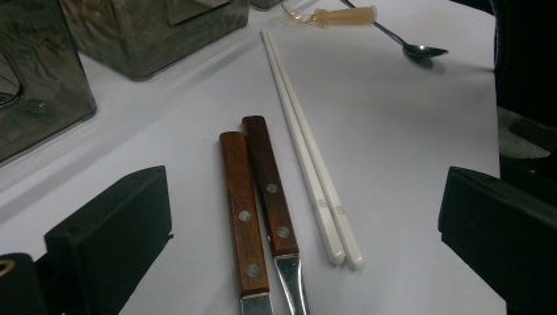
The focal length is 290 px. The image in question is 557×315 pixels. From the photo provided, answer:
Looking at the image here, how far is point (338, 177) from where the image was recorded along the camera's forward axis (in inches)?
7.21

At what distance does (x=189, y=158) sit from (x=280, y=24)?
8.50 inches

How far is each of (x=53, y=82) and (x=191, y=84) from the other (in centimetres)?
9.0

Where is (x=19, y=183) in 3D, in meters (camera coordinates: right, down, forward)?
(-0.134, 0.014, 0.146)

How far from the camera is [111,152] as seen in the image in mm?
167

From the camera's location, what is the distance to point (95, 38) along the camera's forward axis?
0.204m

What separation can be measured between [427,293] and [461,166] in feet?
0.362

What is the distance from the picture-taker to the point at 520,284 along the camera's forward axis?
6.2 centimetres

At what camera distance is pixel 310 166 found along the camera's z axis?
182 millimetres

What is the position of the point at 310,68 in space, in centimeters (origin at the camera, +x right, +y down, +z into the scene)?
(3.1, -8.2, 26.5)

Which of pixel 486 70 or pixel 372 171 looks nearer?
pixel 372 171

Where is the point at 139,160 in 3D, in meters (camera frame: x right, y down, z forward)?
(-0.081, 0.002, 0.167)

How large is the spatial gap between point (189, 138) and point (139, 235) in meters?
0.122

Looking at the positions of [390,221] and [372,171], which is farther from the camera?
[372,171]

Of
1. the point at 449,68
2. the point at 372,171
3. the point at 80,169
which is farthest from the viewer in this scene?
the point at 449,68

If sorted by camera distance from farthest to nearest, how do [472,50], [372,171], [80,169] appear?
[472,50]
[372,171]
[80,169]

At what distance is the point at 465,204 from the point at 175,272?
0.387ft

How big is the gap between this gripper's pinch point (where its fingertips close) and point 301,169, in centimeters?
7.0

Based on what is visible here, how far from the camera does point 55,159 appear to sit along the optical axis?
6.25 inches

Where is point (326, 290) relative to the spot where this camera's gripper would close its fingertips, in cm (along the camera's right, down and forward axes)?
(1.3, 5.7, 2.2)

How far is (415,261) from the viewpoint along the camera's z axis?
152 millimetres

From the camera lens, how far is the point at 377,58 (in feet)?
0.990

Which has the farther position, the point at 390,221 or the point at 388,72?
the point at 388,72

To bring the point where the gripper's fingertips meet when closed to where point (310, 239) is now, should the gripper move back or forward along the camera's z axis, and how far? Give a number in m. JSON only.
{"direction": "forward", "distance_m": 0.039}

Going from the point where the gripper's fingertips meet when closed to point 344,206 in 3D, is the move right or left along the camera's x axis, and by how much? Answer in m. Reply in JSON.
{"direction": "right", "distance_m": 0.029}

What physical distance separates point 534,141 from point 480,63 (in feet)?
4.518

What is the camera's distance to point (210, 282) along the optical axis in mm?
129
